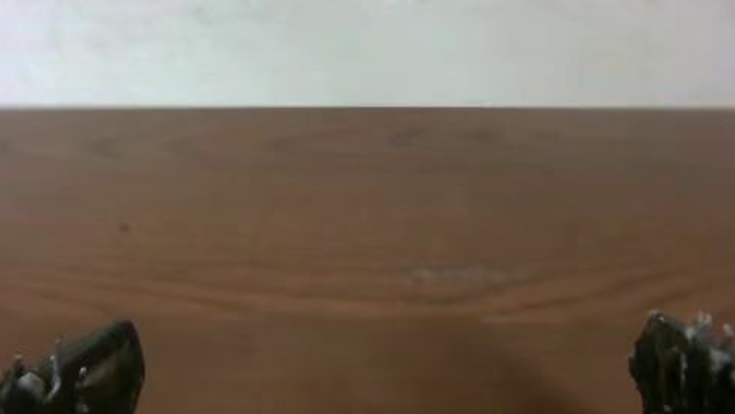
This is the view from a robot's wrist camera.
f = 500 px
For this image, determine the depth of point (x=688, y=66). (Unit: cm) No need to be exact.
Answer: approximately 54 centimetres
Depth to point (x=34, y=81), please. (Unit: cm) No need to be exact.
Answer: approximately 62 centimetres
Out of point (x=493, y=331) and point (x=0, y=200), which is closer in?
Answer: point (x=493, y=331)
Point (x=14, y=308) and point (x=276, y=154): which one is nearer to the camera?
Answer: point (x=14, y=308)
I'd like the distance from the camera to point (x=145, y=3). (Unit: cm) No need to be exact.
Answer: approximately 56 centimetres
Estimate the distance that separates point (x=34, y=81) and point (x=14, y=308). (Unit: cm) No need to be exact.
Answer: approximately 40 centimetres
